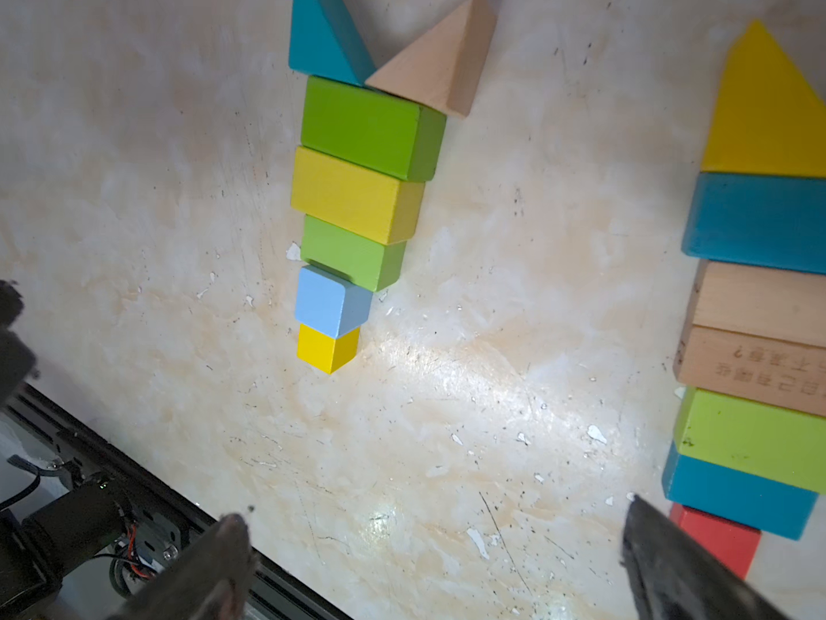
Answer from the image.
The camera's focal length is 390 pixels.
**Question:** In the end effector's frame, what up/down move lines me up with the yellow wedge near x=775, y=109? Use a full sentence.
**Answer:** The up/down offset of the yellow wedge near x=775, y=109 from the tool axis, in the gripper's own frame, is 8.7 cm up.

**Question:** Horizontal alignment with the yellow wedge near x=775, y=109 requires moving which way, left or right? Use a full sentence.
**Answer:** The lateral correction needed for the yellow wedge near x=775, y=109 is to the right.

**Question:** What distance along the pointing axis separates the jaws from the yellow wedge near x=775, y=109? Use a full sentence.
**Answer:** Ignoring sideways offset, the yellow wedge near x=775, y=109 is ahead of the fingertips along the gripper's pointing direction by 7.3 cm.

